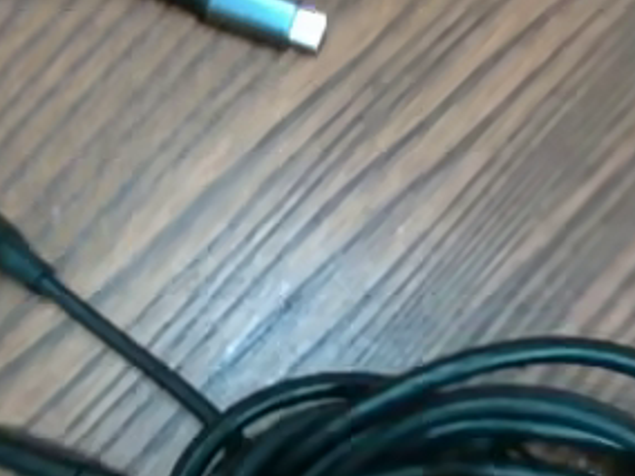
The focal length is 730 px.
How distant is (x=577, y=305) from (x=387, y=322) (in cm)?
3.9

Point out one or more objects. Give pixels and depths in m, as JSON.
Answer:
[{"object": "coil", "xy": [459, 470], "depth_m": 0.128}, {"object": "silver-tipped plug", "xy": [276, 18], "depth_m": 0.171}]

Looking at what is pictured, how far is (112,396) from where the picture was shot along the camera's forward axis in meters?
0.146

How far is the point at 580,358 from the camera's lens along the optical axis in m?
0.138

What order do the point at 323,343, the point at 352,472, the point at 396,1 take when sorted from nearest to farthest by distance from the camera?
1. the point at 352,472
2. the point at 323,343
3. the point at 396,1

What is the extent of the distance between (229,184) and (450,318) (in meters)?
0.056

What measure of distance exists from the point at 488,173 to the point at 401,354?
45 mm

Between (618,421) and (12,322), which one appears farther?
(12,322)

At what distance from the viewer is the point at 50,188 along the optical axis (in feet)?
0.532

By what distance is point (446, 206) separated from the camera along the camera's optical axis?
0.160 m

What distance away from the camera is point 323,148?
165 mm

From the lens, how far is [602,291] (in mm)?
153

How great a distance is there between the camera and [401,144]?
0.541 ft

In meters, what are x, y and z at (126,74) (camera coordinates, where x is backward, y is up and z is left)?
(-0.172, 0.039, 0.046)

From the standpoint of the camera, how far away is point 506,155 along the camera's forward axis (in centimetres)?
16.4

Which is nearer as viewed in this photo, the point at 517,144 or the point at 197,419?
the point at 197,419

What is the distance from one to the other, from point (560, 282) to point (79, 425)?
10.3 cm

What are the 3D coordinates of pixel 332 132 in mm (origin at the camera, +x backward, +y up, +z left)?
(-166, 24, -3)
